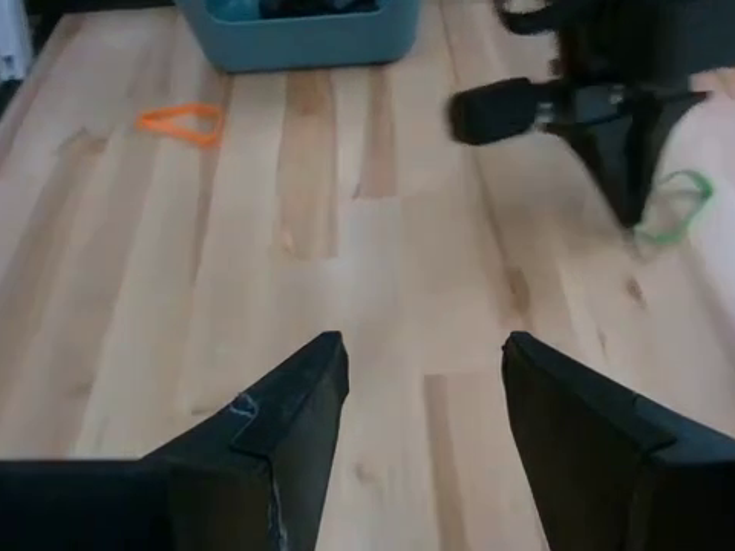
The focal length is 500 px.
<question>sideways move needed to align with the teal basket at pixel column 351, row 39, in mm?</question>
<answer>Left 39 mm</answer>
<question>The teal basket at pixel column 351, row 39: how far in front of the fingers, along the direction the hand points, in mm?</question>
<answer>~339 mm</answer>
